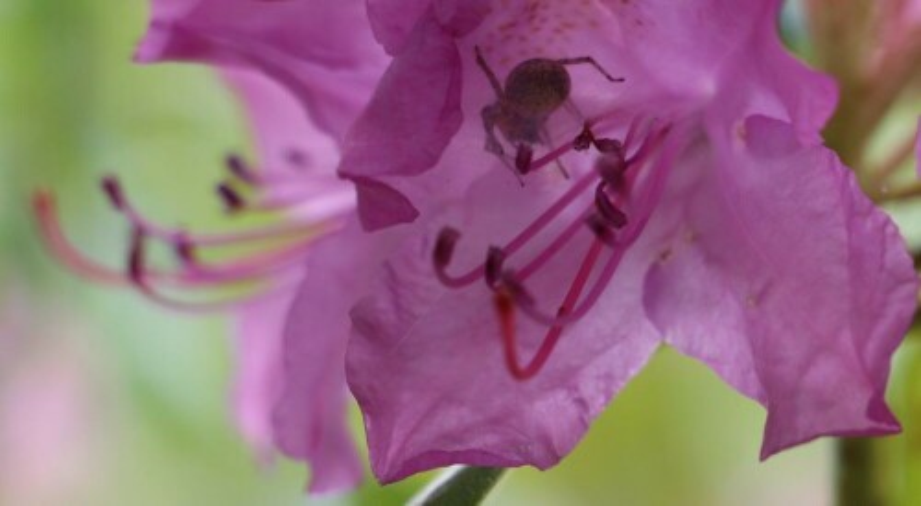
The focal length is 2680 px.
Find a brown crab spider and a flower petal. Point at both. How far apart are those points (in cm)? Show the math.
Brown crab spider: at (527, 105), depth ≈ 18.0 cm
Flower petal: at (461, 348), depth ≈ 18.4 cm
Gap across the image ≈ 1.7 cm
Depth gap = 18.4 − 18.0 = 0.4 cm
Total distance = √(gap across the image² + depth gap²) = √(1.7² + 0.4²) = 1.7 cm
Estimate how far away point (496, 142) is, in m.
0.182
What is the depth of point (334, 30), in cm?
19.3
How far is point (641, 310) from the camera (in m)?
0.188
